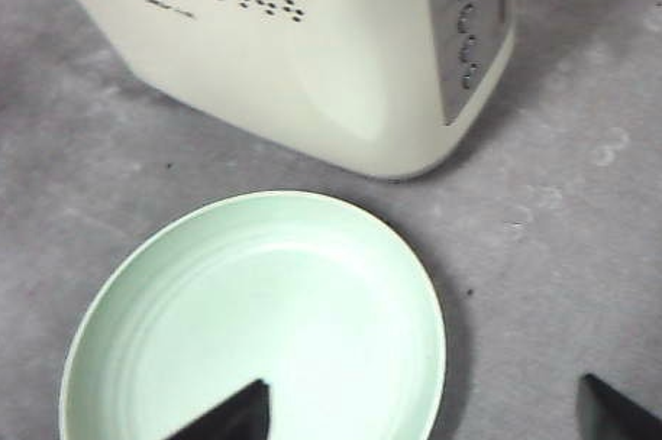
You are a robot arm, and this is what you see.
I need to move sideways to line up with the plate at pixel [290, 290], and the move is 76 mm to the left.
In the eye-in-hand camera, the up/down gap between the gripper's aim and the toaster is 55 mm up.
The fingertips would draw level with the toaster after a forward move of 185 mm.
To reach the toaster, the hand has to go left.
The plate lies ahead of the gripper tips, along the gripper axis, by 234 mm.
